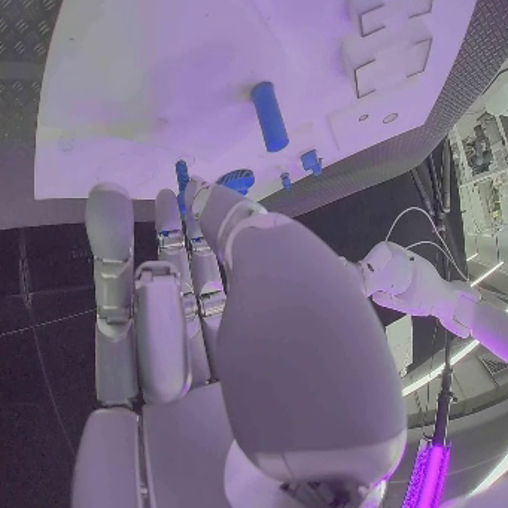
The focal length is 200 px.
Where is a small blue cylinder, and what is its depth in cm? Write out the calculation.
Location: (264, 97)
Opposite edges: (260, 84), (279, 150)
Size in the image = √((279 − 260)² + (150 − 84)²) = 69 px
Actual size ≈ 4.3 cm
Depth = focal length × actual size ÷ size in the image = 200 × 4.3 ÷ 69 = 12.5 cm
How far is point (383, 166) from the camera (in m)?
0.42
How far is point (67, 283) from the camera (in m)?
0.53
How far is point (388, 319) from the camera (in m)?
0.98
